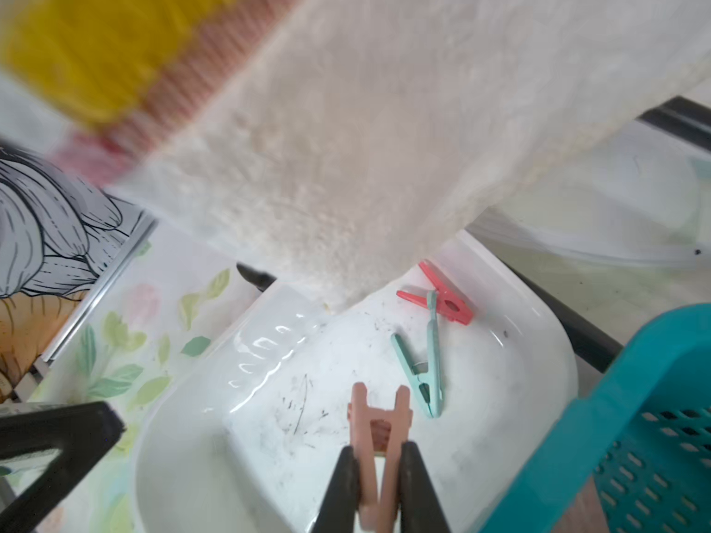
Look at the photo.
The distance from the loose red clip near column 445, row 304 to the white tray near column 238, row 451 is 0.19 meters.
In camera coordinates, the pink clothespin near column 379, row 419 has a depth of 0.11 meters.
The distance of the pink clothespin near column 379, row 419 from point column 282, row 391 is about 0.15 meters.
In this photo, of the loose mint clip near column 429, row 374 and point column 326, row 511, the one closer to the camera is point column 326, row 511.
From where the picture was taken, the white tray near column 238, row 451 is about 0.24 meters away.
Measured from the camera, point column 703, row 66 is 0.10 meters away.
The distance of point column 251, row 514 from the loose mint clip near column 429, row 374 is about 0.16 meters.
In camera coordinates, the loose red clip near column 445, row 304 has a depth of 0.22 meters.
